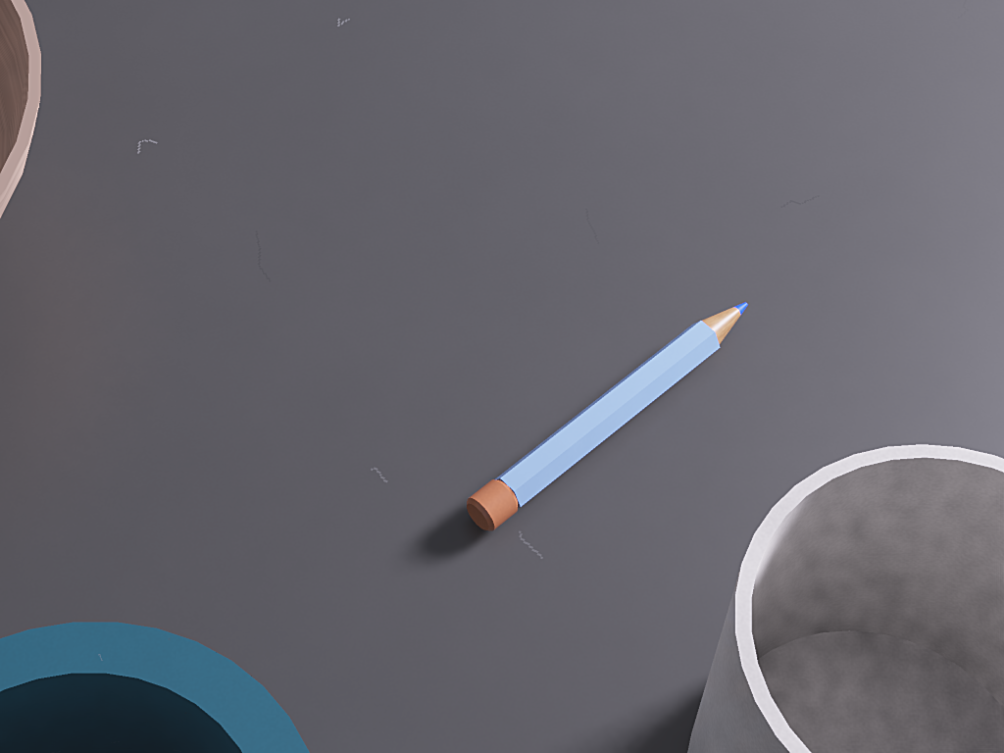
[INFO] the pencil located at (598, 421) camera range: 42 cm
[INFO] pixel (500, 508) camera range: 41 cm
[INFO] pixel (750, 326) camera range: 45 cm
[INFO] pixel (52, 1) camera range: 51 cm
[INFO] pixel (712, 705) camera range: 34 cm
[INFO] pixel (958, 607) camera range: 37 cm
